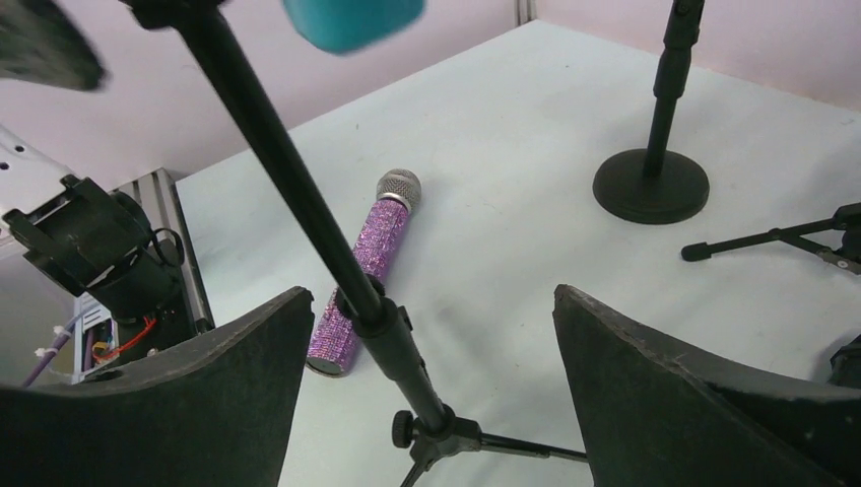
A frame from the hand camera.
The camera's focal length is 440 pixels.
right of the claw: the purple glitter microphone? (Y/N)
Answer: N
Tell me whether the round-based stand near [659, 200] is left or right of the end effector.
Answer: right
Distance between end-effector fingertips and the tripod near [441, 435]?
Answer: 4.8 in
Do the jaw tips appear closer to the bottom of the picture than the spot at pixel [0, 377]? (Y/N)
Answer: N
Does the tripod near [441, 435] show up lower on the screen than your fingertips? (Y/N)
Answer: Y
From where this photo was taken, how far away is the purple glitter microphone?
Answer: 13.9 in
